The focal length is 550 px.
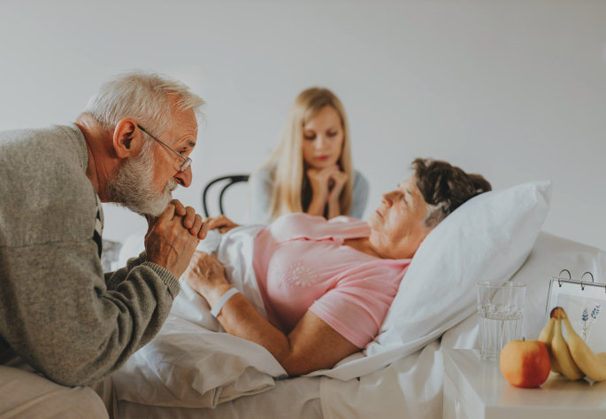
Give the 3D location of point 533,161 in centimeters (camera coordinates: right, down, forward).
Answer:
(163, -34, 391)

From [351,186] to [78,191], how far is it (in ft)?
7.62

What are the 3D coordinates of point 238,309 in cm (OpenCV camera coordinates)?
(-17, 27, 148)

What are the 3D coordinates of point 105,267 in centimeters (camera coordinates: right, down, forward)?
(-69, 21, 195)

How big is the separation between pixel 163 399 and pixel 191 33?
3.41 m

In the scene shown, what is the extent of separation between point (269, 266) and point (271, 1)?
2.99m

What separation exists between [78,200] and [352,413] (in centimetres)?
74

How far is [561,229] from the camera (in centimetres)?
391

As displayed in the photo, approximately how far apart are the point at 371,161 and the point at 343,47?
87 centimetres

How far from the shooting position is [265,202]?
3.04m

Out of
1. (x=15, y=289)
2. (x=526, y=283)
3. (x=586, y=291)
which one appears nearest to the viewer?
(x=15, y=289)

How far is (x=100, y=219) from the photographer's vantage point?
1023 mm

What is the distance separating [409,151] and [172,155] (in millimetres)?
3050

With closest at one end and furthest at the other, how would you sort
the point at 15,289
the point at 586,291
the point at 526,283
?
1. the point at 15,289
2. the point at 586,291
3. the point at 526,283

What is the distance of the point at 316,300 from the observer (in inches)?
59.2

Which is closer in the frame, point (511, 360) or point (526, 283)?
point (511, 360)

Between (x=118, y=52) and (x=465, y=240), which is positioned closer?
(x=465, y=240)

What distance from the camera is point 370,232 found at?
6.03 feet

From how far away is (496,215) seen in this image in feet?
4.55

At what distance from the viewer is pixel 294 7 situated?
4105 millimetres

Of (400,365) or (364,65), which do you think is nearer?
(400,365)

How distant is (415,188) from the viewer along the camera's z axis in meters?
1.75

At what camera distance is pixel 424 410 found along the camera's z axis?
1.21m
